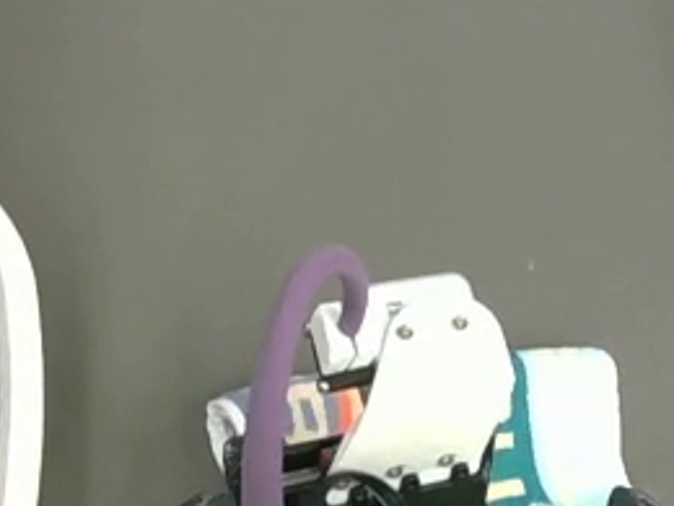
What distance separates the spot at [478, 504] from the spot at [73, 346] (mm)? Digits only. 229
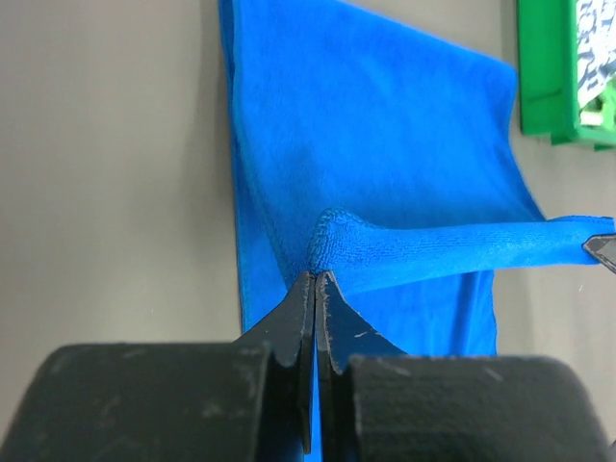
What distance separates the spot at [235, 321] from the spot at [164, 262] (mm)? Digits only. 59
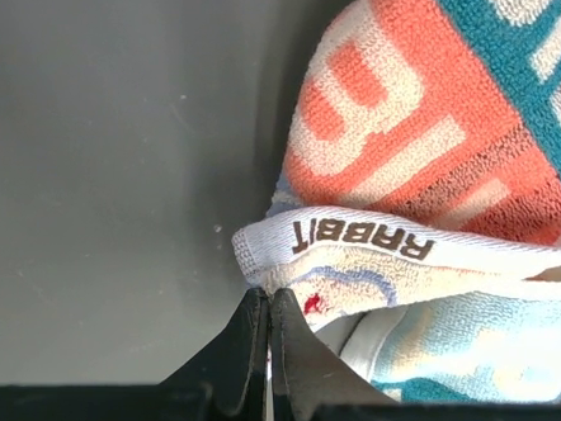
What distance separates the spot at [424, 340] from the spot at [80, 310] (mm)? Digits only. 124
